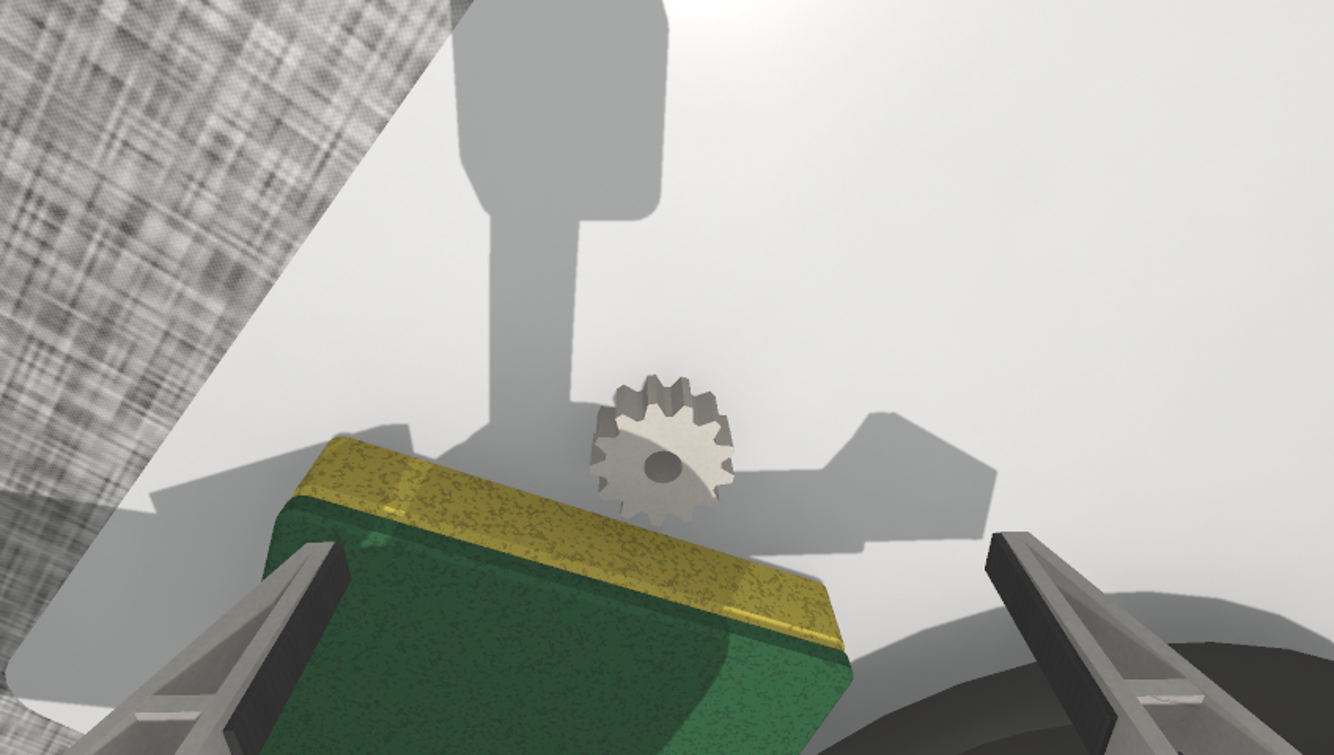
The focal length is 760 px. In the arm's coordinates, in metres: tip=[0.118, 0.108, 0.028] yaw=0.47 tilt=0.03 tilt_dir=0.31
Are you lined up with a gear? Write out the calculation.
Gear: at (661, 430)
Going straight down, the gripper lands at: (661, 427)
Offset right in the image: about 0.000 m
Offset up in the image: about -0.001 m
Image right, in the arm's axes = (cos(yaw), sin(yaw)) = (cos(0.47), sin(0.47)) = (0.892, 0.453)
Image up, in the arm's axes = (-sin(yaw), cos(yaw)) = (-0.453, 0.892)
Move = offset right * image right + offset up * image up = 0.000 * (0.892, 0.453) + (-0.001) * (-0.453, 0.892) = (0.000, -0.001) m
Goal = tip + move = (0.118, 0.108) + (0.000, -0.001) = (0.118, 0.107) m
Length of the move = sqrt(0.000^2 + (-0.001)^2) = 0.001 m
Lined up (within 0.02 m)? 0.001 < 0.02, so yes
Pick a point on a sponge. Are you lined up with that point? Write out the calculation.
Sponge: at (540, 626)
Going straight down, the gripper lands at: (661, 427)
Offset right in the image: about -0.023 m
Offset up in the image: about -0.032 m
Image right, in the arm's axes = (cos(yaw), sin(yaw)) = (cos(0.47), sin(0.47)) = (0.892, 0.453)
Image up, in the arm's axes = (-sin(yaw), cos(yaw)) = (-0.453, 0.892)
Move = offset right * image right + offset up * image up = -0.023 * (0.892, 0.453) + (-0.032) * (-0.453, 0.892) = (-0.006, -0.039) m
Goal = tip + move = (0.118, 0.108) + (-0.006, -0.039) = (0.112, 0.069) m
Length of the move = sqrt((-0.006)^2 + (-0.039)^2) = 0.039 m
Lined up (within 0.02 m)? 0.039 >= 0.02, so no
